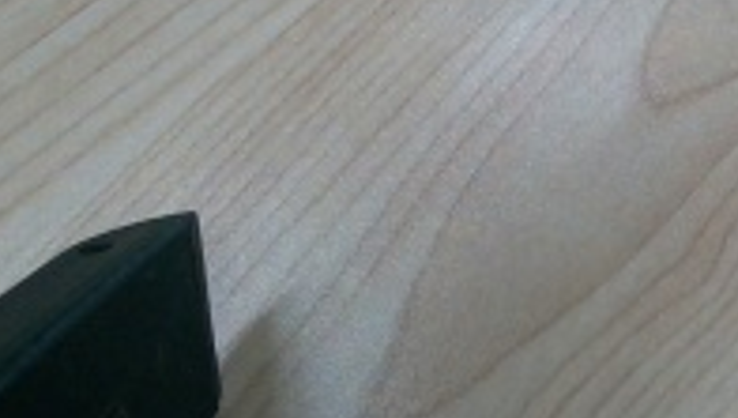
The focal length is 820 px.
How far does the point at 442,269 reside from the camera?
0.336 feet

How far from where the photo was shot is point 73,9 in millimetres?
130

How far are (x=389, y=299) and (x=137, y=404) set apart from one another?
0.035 meters

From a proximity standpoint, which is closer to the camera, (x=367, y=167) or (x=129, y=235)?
(x=129, y=235)

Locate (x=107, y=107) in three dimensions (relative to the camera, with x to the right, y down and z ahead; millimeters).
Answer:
(-35, -14, 122)

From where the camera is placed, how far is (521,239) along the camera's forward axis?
102mm

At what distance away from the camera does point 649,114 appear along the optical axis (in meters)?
0.107

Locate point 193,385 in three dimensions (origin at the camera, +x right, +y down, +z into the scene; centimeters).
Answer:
(-1.7, 1.7, 8.4)

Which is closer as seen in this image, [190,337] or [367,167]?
[190,337]

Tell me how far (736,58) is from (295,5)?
0.211 feet

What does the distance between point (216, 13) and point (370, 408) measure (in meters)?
0.064

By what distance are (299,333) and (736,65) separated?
6.9cm

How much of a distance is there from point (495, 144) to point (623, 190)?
0.018 meters

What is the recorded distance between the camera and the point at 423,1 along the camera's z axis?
0.398 feet

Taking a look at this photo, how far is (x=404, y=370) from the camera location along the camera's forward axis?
0.320ft

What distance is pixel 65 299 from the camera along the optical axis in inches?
2.80

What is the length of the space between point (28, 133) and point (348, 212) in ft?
0.152

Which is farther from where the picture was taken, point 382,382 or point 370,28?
point 370,28

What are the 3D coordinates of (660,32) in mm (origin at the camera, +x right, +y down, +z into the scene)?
(42, -26, 112)

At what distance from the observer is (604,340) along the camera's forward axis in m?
0.094

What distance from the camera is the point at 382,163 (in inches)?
4.34
